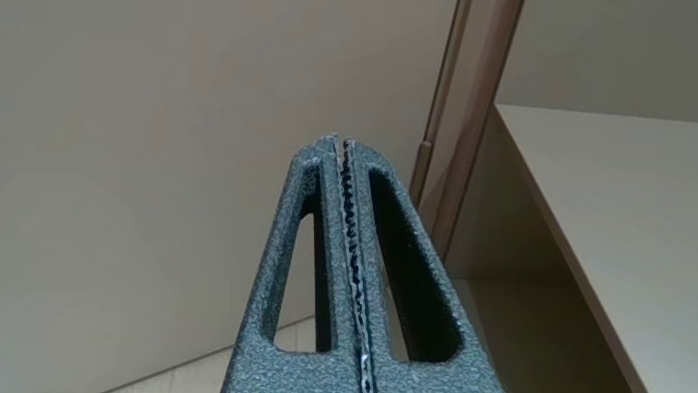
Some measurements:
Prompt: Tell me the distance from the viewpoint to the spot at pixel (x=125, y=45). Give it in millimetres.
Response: It's about 651 millimetres away.

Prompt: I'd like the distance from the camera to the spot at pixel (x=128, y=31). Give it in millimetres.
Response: 644 millimetres or so.

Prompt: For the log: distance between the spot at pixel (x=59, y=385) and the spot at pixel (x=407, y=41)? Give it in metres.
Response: They're about 0.674 metres apart.

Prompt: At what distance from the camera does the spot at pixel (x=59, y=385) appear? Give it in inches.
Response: I'd say 34.3 inches.

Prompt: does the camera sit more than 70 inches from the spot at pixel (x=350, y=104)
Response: No

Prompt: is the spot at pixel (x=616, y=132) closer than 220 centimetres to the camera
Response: Yes

